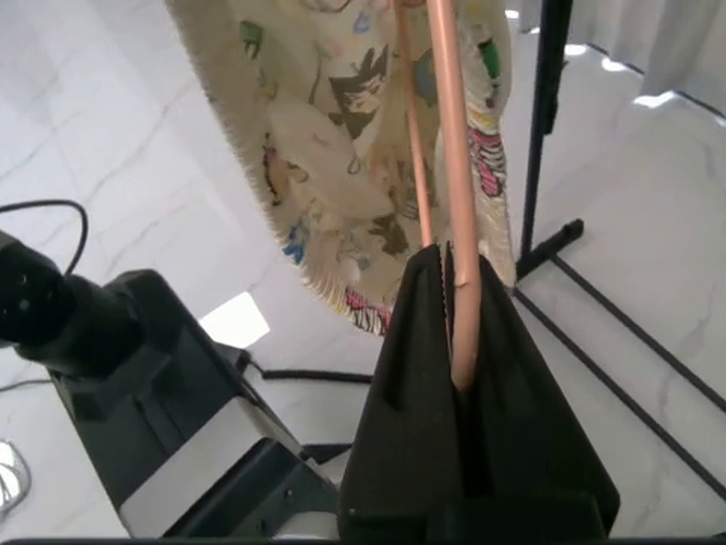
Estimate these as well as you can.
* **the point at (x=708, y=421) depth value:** 3.1ft
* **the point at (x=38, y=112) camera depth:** 6.6ft
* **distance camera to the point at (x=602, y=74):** 4.8ft
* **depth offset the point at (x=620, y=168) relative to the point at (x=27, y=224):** -1.3ft
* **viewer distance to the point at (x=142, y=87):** 6.4ft
